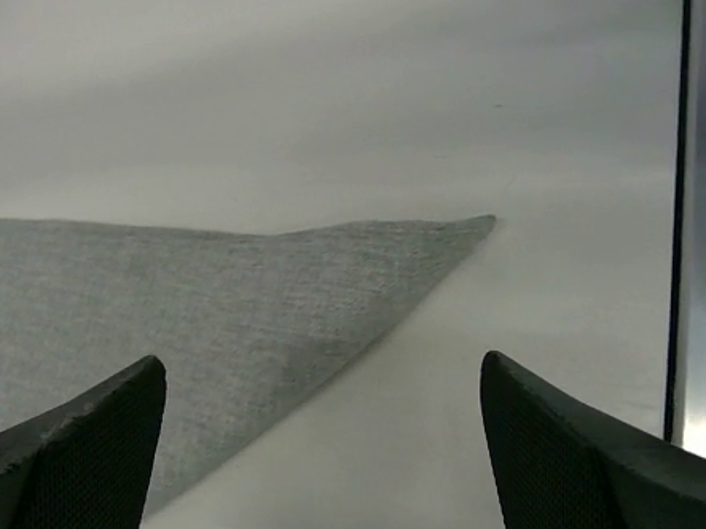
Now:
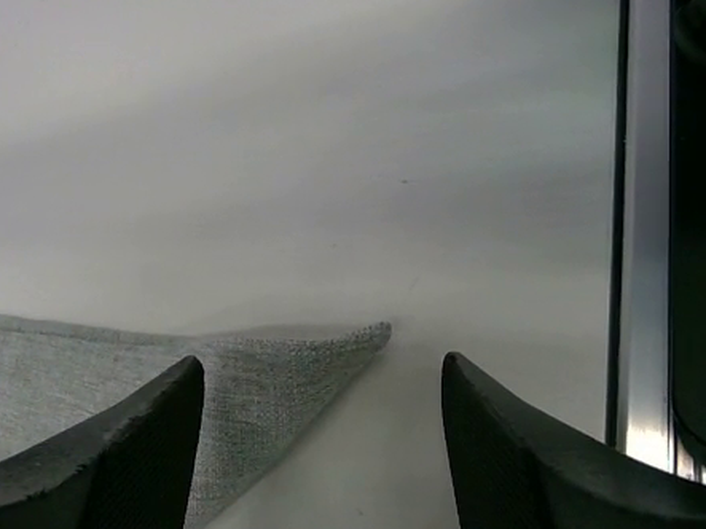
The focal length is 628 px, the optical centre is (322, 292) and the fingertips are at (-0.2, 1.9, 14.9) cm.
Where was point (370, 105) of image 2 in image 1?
[466, 45]
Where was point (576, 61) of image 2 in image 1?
[647, 11]
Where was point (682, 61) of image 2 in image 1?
out of view
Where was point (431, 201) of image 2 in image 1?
[522, 121]
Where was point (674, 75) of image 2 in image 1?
out of view
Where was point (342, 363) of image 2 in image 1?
[444, 252]
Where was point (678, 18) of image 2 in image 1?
out of view
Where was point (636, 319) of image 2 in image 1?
[696, 202]
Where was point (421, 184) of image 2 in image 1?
[513, 106]
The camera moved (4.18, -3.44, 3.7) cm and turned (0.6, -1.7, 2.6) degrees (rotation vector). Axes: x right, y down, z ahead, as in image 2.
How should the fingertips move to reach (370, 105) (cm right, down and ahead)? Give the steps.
Match in image 1: (466, 45)
Lens distortion: small
With the camera's turn undone = (466, 45) rotated by (-0.6, 1.7, -2.6) degrees = (474, 44)
Parallax in x = 474 - 370 = 104 px
Pixels from centre = 474 - 322 = 152 px
Depth = (focal length · move right - pixels from centre · move ahead) / parallax = (628 · 4.18 - 152 · 3.7) / 104 = (2625.04 - 562.4) / 104 = 2062.64 / 104 = 19.8 cm
Right of the camera = (x - centre x) · depth / focal length = (370 - 322) · 19.8 / 628 = 1.5 cm
Down from the camera = (y - centre y) · depth / focal length = (105 - 292) · 19.8 / 628 = -5.9 cm
Offset = (right, down, depth) - fingertips = (1.5, -5.9, 19.8) - (-0.2, 1.9, 14.9) = (1.7, -7.8, 4.9) cm
If I closed now, would that point be between the fingertips? no
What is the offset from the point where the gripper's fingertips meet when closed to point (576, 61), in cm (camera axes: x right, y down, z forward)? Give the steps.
Match in image 1: (647, 11)
Lens distortion: small
With the camera's turn undone = (647, 11) rotated by (-0.6, 1.7, -2.6) degrees = (656, 0)
Parallax in x = 656 - 576 = 80 px
Pixels from centre = 656 - 322 = 334 px
Depth = (focal length · move right - pixels from centre · move ahead) / parallax = (628 · 4.18 - 334 · 3.7) / 80 = (2625.04 - 1235.8) / 80 = 1389.24 / 80 = 17.4 cm
Right of the camera = (x - centre x) · depth / focal length = (576 - 322) · 17.4 / 628 = 7.0 cm
Down from the camera = (y - centre y) · depth / focal length = (61 - 292) · 17.4 / 628 = -6.4 cm
Offset = (right, down, depth) - fingertips = (7.0, -6.4, 17.4) - (-0.2, 1.9, 14.9) = (7.2, -8.3, 2.5) cm
If I closed now, would that point be between the fingertips? no
